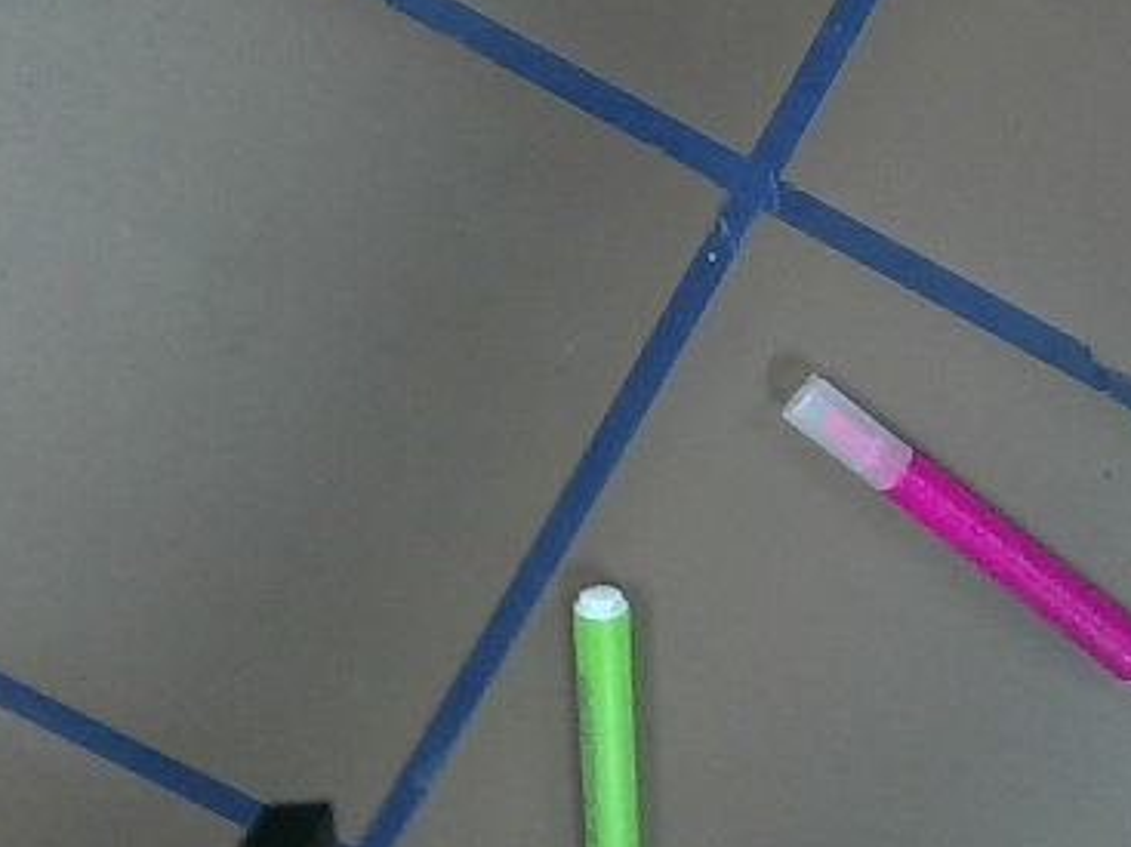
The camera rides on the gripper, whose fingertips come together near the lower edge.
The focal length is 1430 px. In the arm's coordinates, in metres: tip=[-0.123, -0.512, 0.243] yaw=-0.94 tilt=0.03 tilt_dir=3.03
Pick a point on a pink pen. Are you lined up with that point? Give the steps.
Pink pen: pixel (821, 411)
Going straight down, the gripper lands at: (718, 400)
Gap right in the picture: about 0.028 m
Gap up in the picture: about -0.002 m
Picture right, in the arm's axes = (cos(yaw), sin(yaw)) = (cos(-0.94), sin(-0.94)) = (0.590, -0.808)
Picture up, in the arm's axes = (-sin(yaw), cos(yaw)) = (0.808, 0.590)
Move = gap right * picture right + gap up * picture up = 0.028 * (0.590, -0.808) + (-0.002) * (0.808, 0.590) = (0.015, -0.024) m
New position = tip + move = (-0.123, -0.512) + (0.015, -0.024) = (-0.108, -0.536) m
Distance to move = sqrt(0.015^2 + (-0.024)^2) = 0.028 m
Lined up (within 0.02 m)? 0.028 >= 0.02, so no
